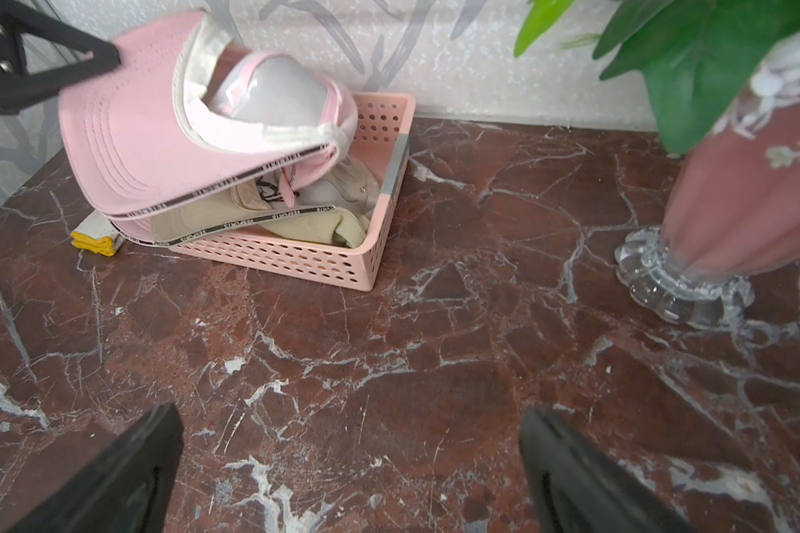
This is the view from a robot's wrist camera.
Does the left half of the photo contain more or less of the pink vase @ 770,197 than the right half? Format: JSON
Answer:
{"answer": "less"}
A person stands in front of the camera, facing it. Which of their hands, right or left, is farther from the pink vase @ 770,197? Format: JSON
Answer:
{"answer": "right"}
